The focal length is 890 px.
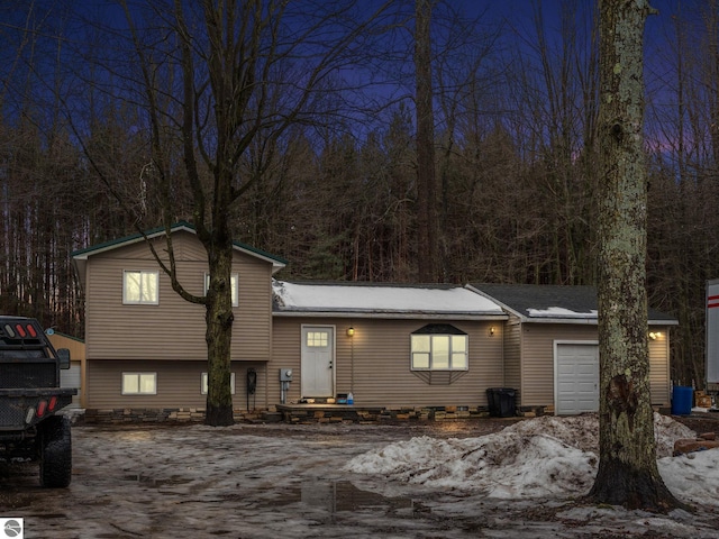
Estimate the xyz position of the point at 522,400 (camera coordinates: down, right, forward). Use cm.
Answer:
(386, 482, 2630)

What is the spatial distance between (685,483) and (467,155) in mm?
30748

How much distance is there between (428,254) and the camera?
34.0m

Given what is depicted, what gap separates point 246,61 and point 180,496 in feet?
37.9

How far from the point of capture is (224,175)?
19781 mm

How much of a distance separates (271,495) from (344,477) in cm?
172

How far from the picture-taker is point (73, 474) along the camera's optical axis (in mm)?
11688

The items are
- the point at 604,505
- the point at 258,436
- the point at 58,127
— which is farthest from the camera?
the point at 58,127

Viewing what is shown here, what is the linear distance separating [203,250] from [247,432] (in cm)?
744

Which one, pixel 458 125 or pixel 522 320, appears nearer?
pixel 522 320

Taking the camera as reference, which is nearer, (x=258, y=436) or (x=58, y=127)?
(x=258, y=436)

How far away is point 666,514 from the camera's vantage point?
26.8 feet

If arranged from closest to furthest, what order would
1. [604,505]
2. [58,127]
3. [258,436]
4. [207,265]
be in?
[604,505]
[258,436]
[207,265]
[58,127]

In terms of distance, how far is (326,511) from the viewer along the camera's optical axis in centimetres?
885

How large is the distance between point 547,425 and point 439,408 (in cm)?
1118

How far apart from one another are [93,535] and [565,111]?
30.0 m

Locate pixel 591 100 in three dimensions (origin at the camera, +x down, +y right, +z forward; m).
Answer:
(-6.40, 8.78, 33.72)

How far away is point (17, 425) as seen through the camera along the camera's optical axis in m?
9.62

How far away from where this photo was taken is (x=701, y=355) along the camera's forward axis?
3528cm

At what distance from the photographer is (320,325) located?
2586 cm

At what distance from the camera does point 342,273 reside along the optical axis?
4141 centimetres

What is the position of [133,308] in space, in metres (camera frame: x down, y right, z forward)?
(1.05, -6.11, 24.06)

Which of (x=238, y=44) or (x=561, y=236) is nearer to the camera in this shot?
(x=238, y=44)
